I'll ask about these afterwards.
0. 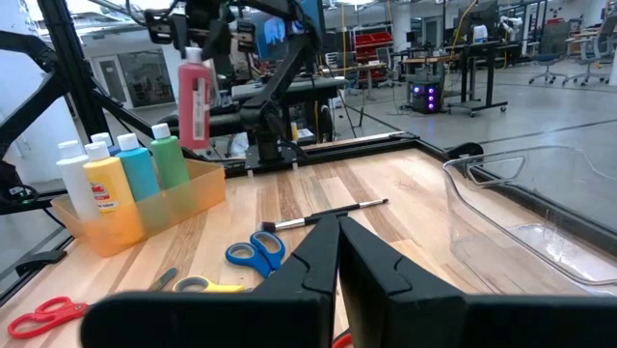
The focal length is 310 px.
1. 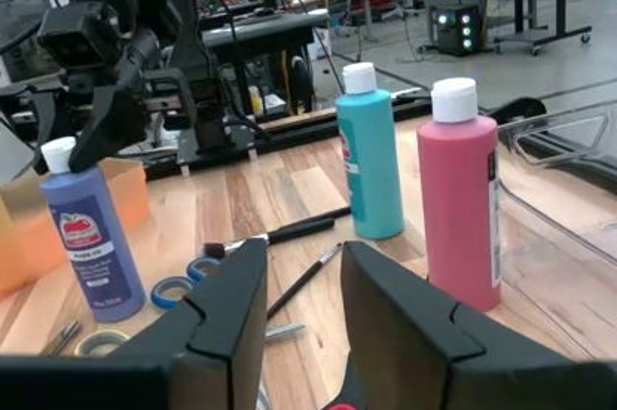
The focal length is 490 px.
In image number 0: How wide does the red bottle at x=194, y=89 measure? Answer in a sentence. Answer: Side to side, the width of the red bottle at x=194, y=89 is about 2.0 inches.
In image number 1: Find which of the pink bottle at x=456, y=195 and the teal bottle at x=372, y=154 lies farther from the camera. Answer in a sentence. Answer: Of the pink bottle at x=456, y=195 and the teal bottle at x=372, y=154, the one sitting further away is the teal bottle.
